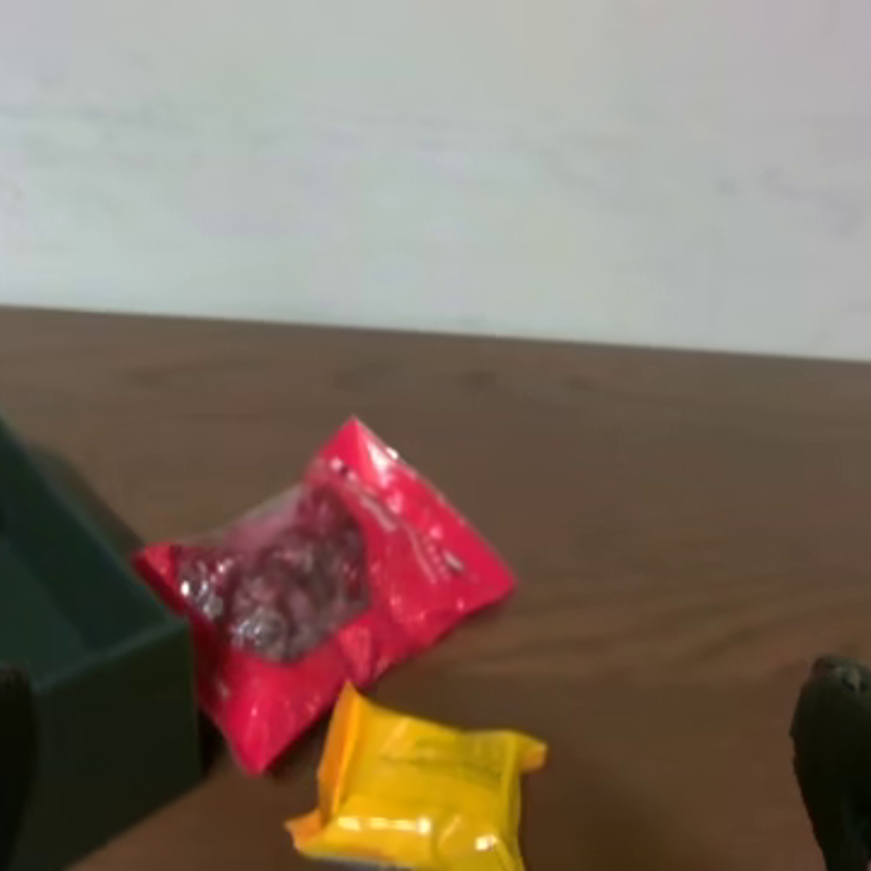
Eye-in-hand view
Question: What forward distance along the approach axis separates the fingertips from the small yellow packet at x=419, y=777? Answer in a sentence.
Answer: I'd say 11.0 centimeters.

Question: Which direction, left or right, aligns the end effector with the red packet at x=332, y=581? Tell me briefly.
Answer: From what I can see, left.

Question: Distance from the jaw tips to the red packet at x=332, y=581 along the approach axis? Answer in a sentence.
Answer: I'd say 18.8 centimeters.

Question: Before grasping the small yellow packet at x=419, y=777, what lateral and vertical alignment move is needed? Reply in plain English.
Answer: Needs 0.3 centimeters right and 13.3 centimeters down to point at the small yellow packet at x=419, y=777.

